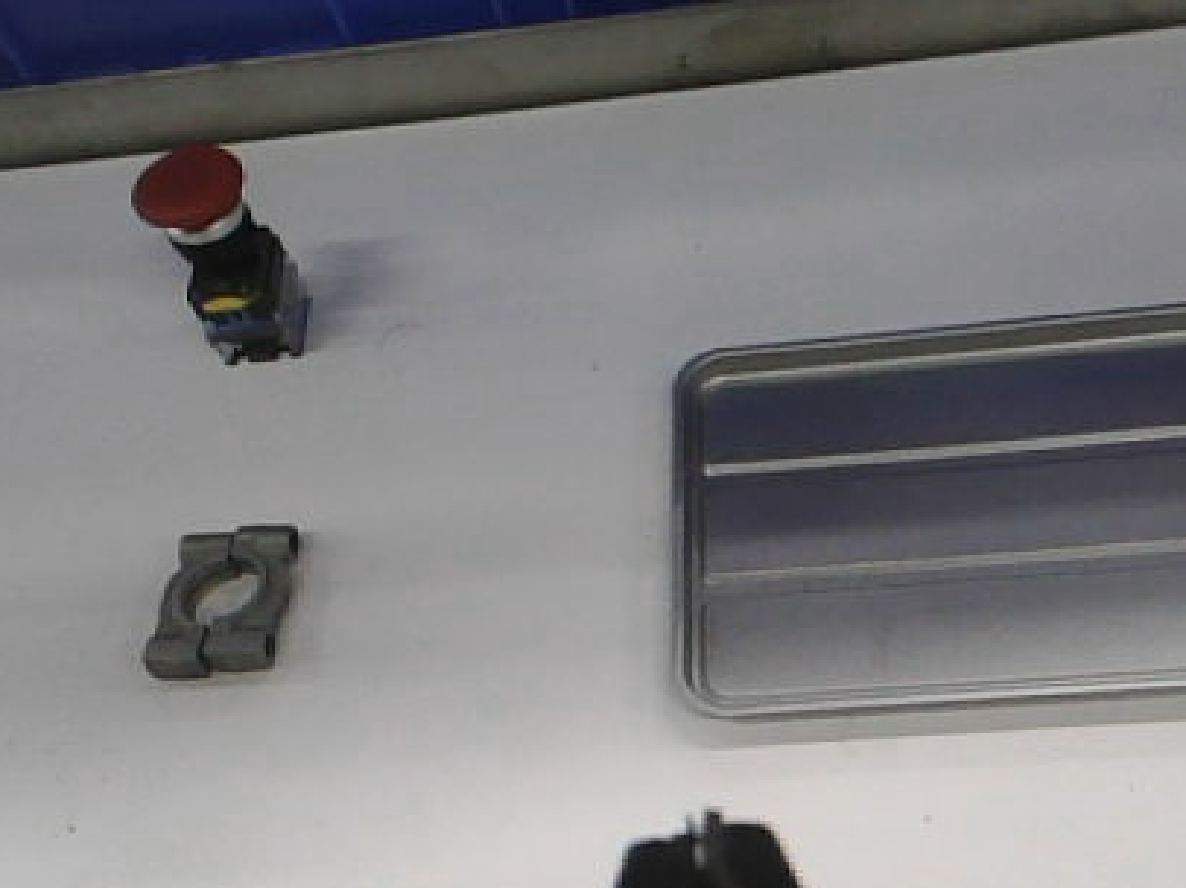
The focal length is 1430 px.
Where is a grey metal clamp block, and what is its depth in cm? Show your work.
Position in the image: (235, 641)
Edge pixels: (203, 677), (242, 527)
Size in the image = sqrt((242 - 203)^2 + (677 - 527)^2) = 155 px
True size: about 5.2 cm
Distance = focal length * true size / size in the image = 1430 * 5.2 / 155 = 48.0 cm
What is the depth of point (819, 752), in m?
0.41
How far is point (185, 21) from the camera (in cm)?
58.2
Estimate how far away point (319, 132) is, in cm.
61.2
